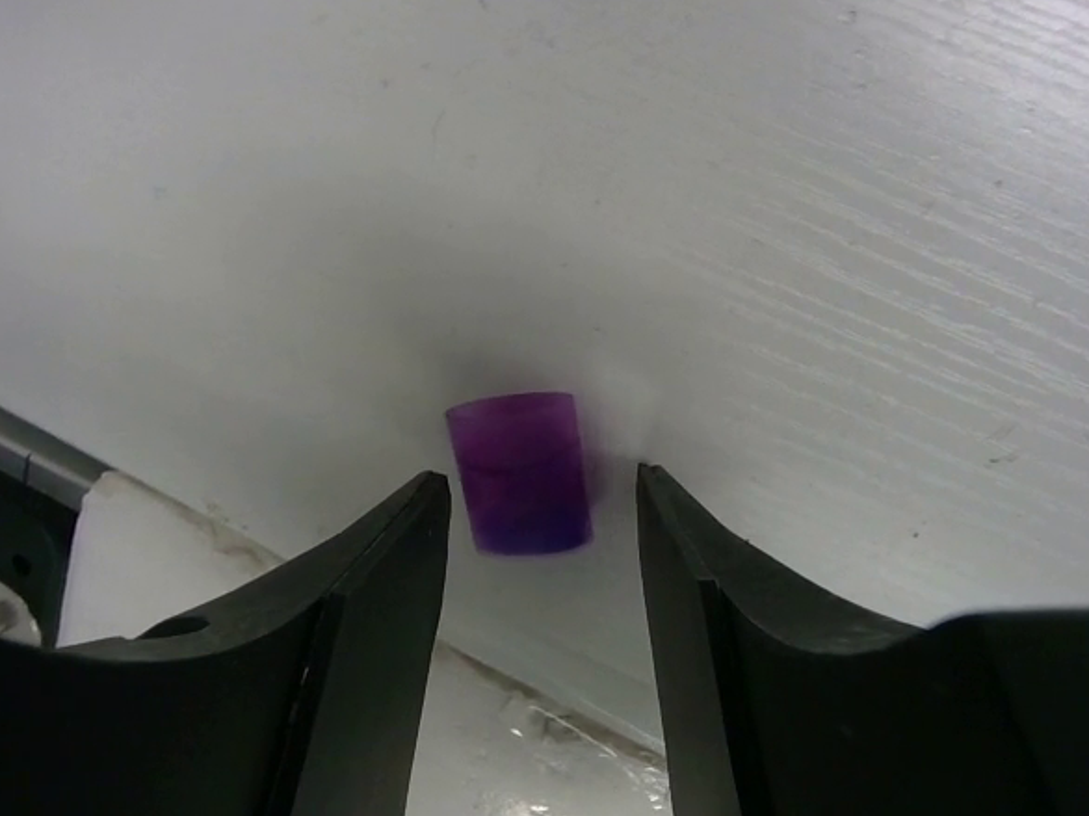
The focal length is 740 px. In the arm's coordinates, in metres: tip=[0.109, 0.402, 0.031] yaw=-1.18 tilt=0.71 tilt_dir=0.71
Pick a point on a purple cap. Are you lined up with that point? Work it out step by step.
Purple cap: pixel (517, 441)
Spot straight below the gripper: (542, 484)
Error right in the image: about -0.002 m
Error up in the image: about 0.012 m
Image right, in the arm's axes = (cos(yaw), sin(yaw)) = (cos(-1.18), sin(-1.18)) = (0.381, -0.925)
Image up, in the arm's axes = (-sin(yaw), cos(yaw)) = (0.925, 0.381)
Move = error right * image right + error up * image up = -0.002 * (0.381, -0.925) + 0.012 * (0.925, 0.381) = (0.010, 0.006) m
New position = tip + move = (0.109, 0.402) + (0.010, 0.006) = (0.119, 0.408) m
Distance to move = sqrt(0.010^2 + 0.006^2) = 0.012 m
Lined up (within 0.02 m)? 0.012 < 0.02, so yes
